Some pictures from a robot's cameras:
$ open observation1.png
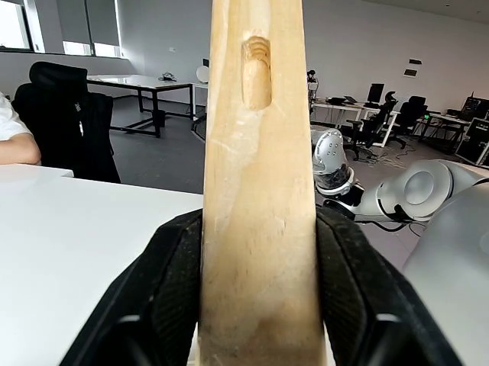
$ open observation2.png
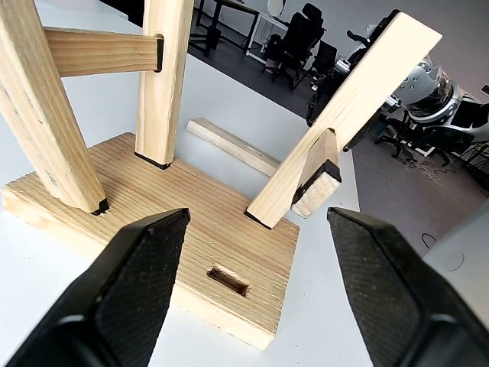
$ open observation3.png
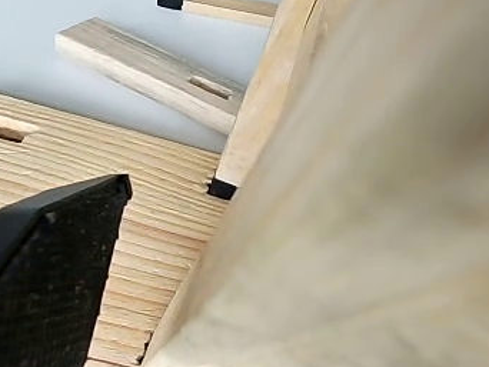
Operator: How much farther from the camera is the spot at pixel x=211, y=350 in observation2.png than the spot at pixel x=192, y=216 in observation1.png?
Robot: 3.6 in
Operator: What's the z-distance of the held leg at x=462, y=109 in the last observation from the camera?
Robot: 1.9 in
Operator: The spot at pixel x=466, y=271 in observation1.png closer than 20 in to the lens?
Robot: Yep
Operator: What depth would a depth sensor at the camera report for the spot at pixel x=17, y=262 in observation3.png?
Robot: 2.5 in
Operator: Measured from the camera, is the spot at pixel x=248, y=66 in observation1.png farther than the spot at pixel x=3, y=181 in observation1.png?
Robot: Nope
